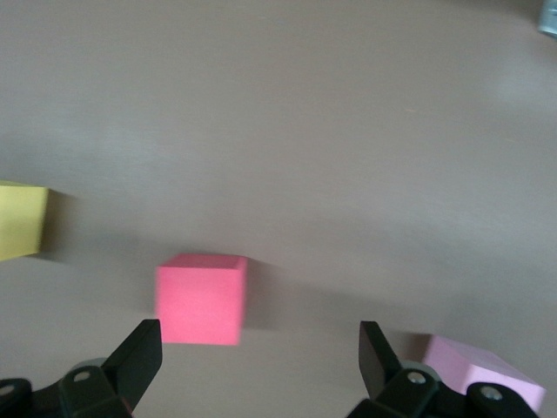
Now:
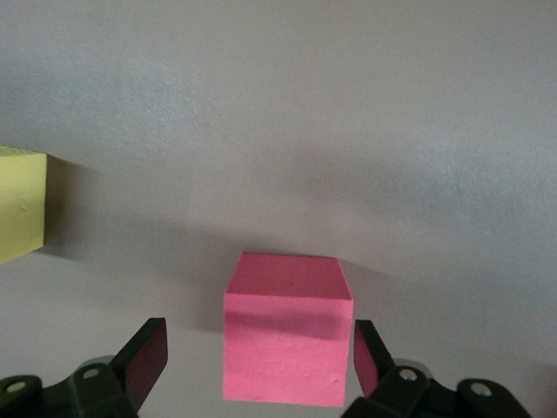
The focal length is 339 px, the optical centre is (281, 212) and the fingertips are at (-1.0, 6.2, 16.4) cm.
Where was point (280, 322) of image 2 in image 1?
[193, 285]
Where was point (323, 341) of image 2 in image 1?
[223, 299]
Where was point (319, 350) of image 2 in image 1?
[220, 305]
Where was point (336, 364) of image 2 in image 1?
[232, 315]
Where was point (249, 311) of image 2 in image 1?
[171, 278]
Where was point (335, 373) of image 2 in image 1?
[232, 321]
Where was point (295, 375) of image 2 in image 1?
[204, 323]
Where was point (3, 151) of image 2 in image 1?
[15, 184]
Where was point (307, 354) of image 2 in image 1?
[212, 308]
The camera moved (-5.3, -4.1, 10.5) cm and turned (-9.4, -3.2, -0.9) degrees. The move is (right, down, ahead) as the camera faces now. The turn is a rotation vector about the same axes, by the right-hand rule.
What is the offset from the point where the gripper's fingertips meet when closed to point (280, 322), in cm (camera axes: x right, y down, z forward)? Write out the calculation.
Match in image 1: (193, 285)
Lens distortion: small
Without the rotation = (193, 285) rotated by (9.4, 3.2, 0.9) degrees = (214, 227)
Parallax in y = 227 − 322 = -95 px
Pixels from centre = 227 − 212 = 15 px
Depth = (focal length × move down − pixels from centre × move ahead) / parallax = (339 × (-4.1) − 15 × 10.5) / (-95) = (-1389.9 − 157.5) / (-95) = -1547.4 / (-95) = 16.3 cm
Right of the camera = (x − centre x) × depth / focal length = (280 − 281) × 16.3 / 339 = 0.0 cm
Down from the camera = (y − centre y) × depth / focal length = (322 − 212) × 16.3 / 339 = 5.3 cm
From the fingertips = (right, down, depth) − fingertips = (0.0, 5.3, 16.3) − (-1.0, 6.2, 16.4) = (1.0, -0.9, -0.1) cm
Between the fingers? yes
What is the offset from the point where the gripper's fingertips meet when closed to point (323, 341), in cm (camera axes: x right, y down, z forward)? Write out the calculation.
Match in image 1: (223, 299)
Lens distortion: small
Without the rotation = (223, 299) rotated by (9.4, 3.2, 0.9) degrees = (243, 240)
Parallax in y = 240 − 341 = -101 px
Pixels from centre = 240 − 212 = 28 px
Depth = (focal length × move down − pixels from centre × move ahead) / parallax = (339 × (-4.1) − 28 × 10.5) / (-101) = (-1389.9 − 294) / (-101) = -1683.9 / (-101) = 16.7 cm
Right of the camera = (x − centre x) × depth / focal length = (323 − 281) × 16.7 / 339 = 2.1 cm
Down from the camera = (y − centre y) × depth / focal length = (341 − 212) × 16.7 / 339 = 6.4 cm
From the fingertips = (right, down, depth) − fingertips = (2.1, 6.4, 16.7) − (-1.0, 6.2, 16.4) = (3.1, 0.2, 0.3) cm
Between the fingers? maybe
